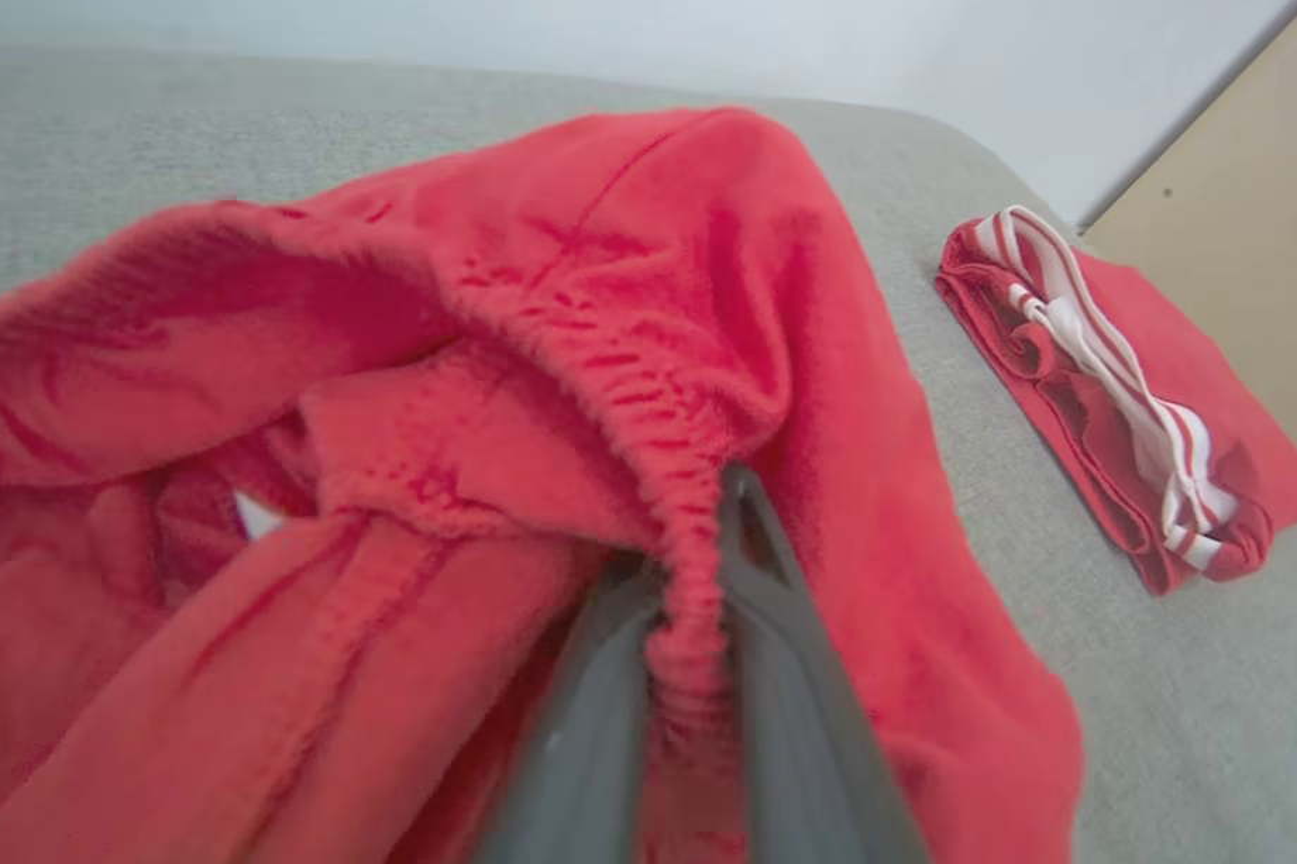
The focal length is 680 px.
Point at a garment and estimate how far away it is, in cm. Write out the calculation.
Location: (1186, 467)
Edges: (995, 216), (1259, 567)
Span in pixels = sqrt((1259 - 995)**2 + (567 - 216)**2) = 439 px
Physical span ~ 17.4 cm
Depth = focal length * physical span / span in pixels = 680 * 17.4 / 439 = 27.0 cm
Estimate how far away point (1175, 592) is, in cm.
27.7
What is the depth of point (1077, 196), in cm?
102.9
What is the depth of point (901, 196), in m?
0.390
